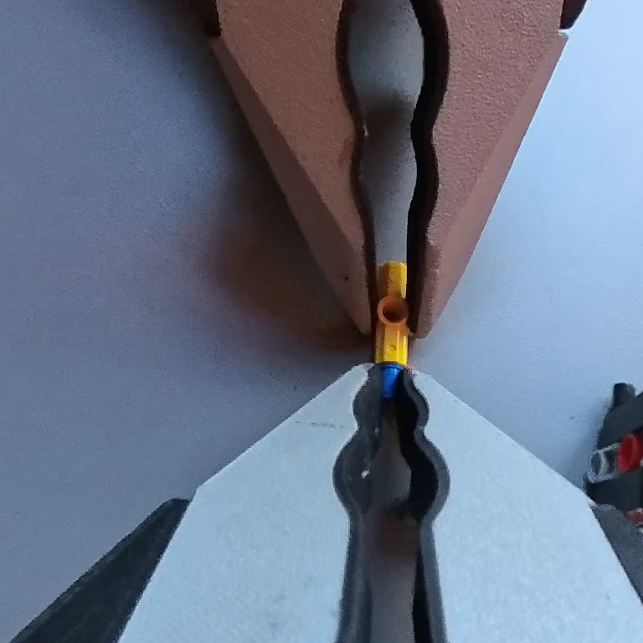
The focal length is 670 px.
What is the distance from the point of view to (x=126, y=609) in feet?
0.251

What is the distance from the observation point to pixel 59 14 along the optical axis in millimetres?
200

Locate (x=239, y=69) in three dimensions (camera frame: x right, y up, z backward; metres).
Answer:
(-0.013, 0.042, -0.131)

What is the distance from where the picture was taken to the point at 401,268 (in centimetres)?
15.8

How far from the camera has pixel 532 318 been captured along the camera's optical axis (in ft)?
0.522

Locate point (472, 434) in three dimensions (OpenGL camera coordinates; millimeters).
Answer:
(25, -19, -107)

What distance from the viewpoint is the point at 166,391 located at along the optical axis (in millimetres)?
157

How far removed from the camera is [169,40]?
0.642ft

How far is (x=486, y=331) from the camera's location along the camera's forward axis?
0.519 ft

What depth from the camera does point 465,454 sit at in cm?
10.2

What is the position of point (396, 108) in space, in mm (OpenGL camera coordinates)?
(21, 52, -184)

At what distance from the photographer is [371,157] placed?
179 millimetres
